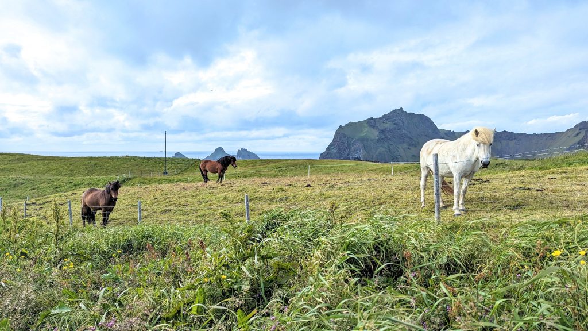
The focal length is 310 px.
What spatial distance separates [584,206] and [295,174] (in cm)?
2284

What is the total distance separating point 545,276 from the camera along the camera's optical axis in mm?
2387

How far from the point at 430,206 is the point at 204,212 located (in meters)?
7.28

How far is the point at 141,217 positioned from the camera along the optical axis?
11586mm

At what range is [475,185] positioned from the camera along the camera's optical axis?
11.4 metres

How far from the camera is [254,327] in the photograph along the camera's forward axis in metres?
2.45

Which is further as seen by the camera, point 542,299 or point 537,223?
point 537,223

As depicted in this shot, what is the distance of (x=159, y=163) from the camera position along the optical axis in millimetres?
48375

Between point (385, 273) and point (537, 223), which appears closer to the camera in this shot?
point (385, 273)

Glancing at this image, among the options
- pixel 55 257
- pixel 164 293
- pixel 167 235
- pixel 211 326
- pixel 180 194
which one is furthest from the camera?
pixel 180 194

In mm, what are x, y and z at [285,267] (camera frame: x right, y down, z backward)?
(-82, 1008, -3107)

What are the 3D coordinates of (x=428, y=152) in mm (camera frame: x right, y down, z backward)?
(3926, -377, -9156)

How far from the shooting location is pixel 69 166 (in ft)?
142

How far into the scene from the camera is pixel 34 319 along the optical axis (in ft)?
10.8

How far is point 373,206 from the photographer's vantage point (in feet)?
29.5

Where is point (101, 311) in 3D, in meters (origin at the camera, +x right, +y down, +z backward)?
(-2.00, 1.51, -3.26)

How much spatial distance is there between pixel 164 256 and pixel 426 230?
14.1 feet

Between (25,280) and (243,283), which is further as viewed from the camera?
(25,280)

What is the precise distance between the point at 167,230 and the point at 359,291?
210 inches

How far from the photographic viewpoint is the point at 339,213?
4875 millimetres

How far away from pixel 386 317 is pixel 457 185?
653cm

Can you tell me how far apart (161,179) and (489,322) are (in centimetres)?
3191

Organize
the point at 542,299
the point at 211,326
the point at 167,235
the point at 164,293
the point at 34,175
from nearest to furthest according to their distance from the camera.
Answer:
the point at 542,299, the point at 211,326, the point at 164,293, the point at 167,235, the point at 34,175
